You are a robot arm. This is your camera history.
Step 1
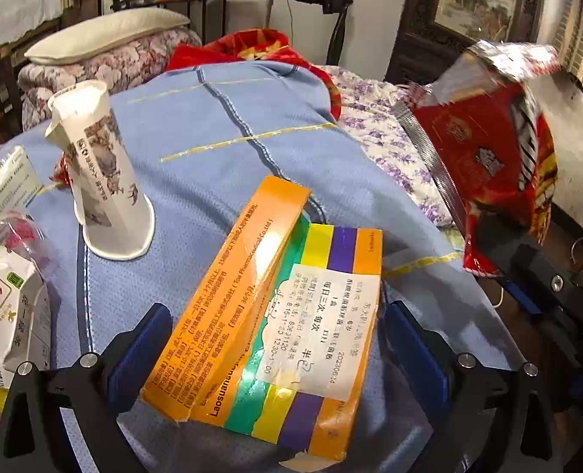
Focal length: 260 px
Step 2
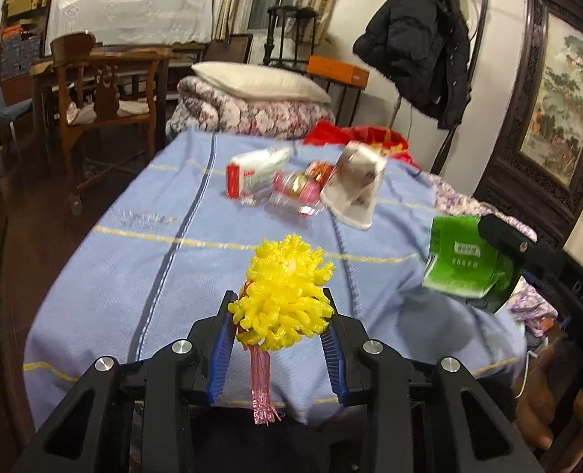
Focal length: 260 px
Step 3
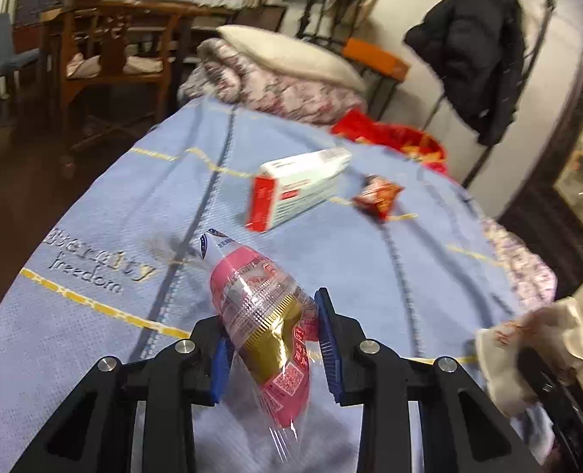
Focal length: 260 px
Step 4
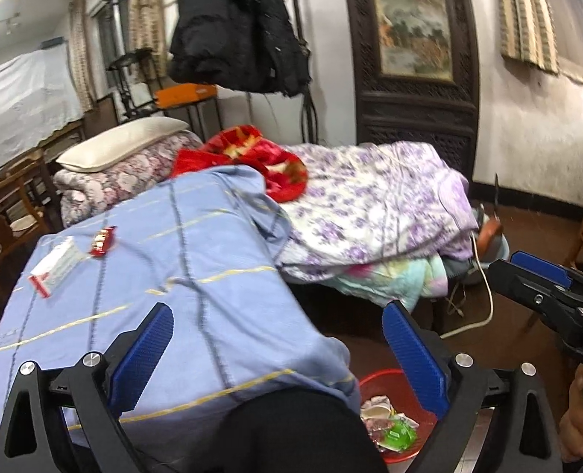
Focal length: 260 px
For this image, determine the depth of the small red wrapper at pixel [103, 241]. 13.9 in.
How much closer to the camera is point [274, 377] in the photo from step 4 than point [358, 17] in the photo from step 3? 43.4 in.
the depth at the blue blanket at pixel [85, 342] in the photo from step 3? 3.6 in.
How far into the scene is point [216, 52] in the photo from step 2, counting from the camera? 93.8 in.
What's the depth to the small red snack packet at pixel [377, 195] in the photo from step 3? 9.7 in.
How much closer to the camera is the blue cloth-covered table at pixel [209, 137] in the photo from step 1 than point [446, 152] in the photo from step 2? 37.8 in.
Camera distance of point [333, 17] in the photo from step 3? 54.9 in.
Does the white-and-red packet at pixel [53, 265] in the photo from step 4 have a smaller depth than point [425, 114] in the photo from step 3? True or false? True.
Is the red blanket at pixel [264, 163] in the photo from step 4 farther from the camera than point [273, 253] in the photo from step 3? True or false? True.
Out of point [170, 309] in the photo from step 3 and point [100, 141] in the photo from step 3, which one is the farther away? Point [100, 141] in the photo from step 3.
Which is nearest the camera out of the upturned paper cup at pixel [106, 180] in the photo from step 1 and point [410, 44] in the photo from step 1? The upturned paper cup at pixel [106, 180] in the photo from step 1.
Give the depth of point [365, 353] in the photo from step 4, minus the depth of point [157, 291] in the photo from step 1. 22.8 in.
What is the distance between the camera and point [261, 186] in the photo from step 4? 23.5 in.
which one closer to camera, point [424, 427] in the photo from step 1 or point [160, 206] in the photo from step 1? Point [424, 427] in the photo from step 1.
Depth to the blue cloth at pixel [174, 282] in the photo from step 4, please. 10.8 in.
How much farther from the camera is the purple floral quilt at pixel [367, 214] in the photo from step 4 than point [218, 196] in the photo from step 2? 11.7 in.
